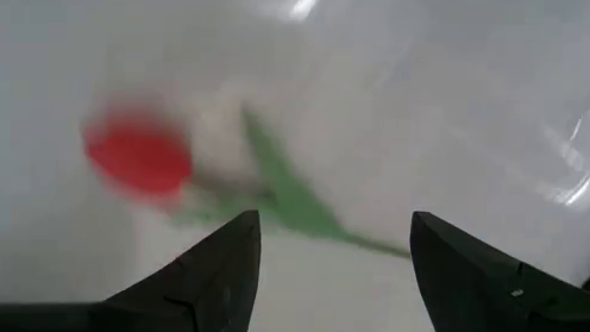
**Roughly how far is pixel <274, 257> from pixel <68, 288> in the actual scene?
[1] 117 mm [2] 40 mm [3] 82 mm [4] 57 mm**
[1]

**At what distance from the camera does pixel <68, 288> appear?
[1] 421 mm [2] 214 mm**
[2]

**From the camera's point of view, which is nearer: pixel <146, 173> or pixel <274, 257>?
[1] pixel <146, 173> [2] pixel <274, 257>**
[1]

**Is pixel <0, 35> nearer to the point the photo was taken from than pixel <245, 238>?
[1] Yes [2] No**
[2]

**what's the real distance pixel <146, 173> to pixel <165, 37>
[1] 100 mm [2] 69 mm [3] 146 mm**
[2]

**Camera distance of pixel <441, 329>?
[1] 15 mm [2] 49 mm [3] 27 mm [4] 87 mm**
[4]

**Can you tell how far pixel <165, 37> is from the camera?
[1] 176 mm [2] 299 mm**
[1]

**Tell me how far it is between pixel <441, 329> and pixel <245, 238>.
[1] 485 mm [2] 106 mm [3] 226 mm [4] 49 mm**
[4]

